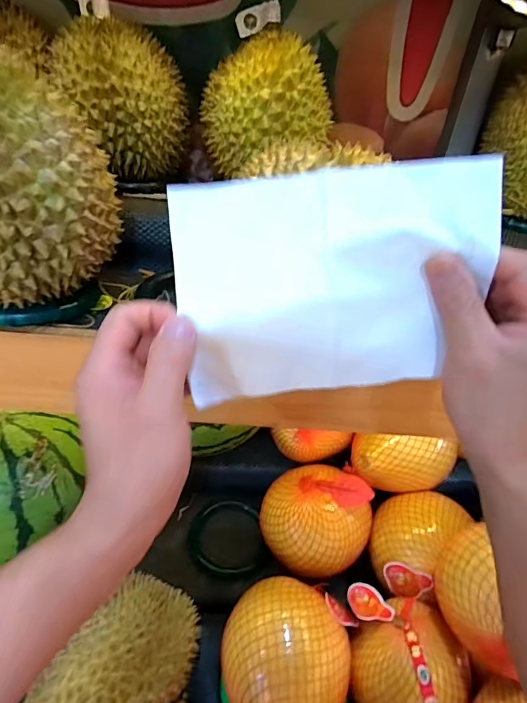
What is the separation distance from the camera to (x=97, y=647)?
48.1 centimetres

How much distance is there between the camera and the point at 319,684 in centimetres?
49.9

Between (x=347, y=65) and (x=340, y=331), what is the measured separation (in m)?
0.580

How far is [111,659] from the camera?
0.479 meters

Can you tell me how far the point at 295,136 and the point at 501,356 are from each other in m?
0.415

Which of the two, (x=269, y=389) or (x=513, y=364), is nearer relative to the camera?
(x=513, y=364)

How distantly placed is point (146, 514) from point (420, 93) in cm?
71.8

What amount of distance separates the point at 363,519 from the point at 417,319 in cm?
51.9

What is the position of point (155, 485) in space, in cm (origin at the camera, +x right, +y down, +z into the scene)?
(-5.6, 7.0, 22.4)

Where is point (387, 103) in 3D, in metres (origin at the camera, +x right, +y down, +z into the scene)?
(0.192, -0.385, 0.664)

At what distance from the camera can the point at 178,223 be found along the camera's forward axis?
9.55 inches

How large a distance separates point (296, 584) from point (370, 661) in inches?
4.89

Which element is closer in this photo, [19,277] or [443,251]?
[443,251]

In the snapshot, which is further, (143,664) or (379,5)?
(379,5)

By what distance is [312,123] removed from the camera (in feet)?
1.732

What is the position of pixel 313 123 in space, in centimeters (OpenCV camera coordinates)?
(6.1, -28.1, 52.9)

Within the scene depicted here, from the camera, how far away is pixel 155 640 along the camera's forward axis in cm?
50.7

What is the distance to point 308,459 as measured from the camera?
2.401ft

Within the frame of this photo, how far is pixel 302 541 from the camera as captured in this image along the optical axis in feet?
2.082

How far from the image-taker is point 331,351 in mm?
256

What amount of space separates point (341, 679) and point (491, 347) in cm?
50.1

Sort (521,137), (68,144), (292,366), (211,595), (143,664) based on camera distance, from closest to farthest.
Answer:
(292,366)
(68,144)
(143,664)
(521,137)
(211,595)

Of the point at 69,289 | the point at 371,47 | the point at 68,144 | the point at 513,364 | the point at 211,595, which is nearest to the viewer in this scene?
the point at 513,364
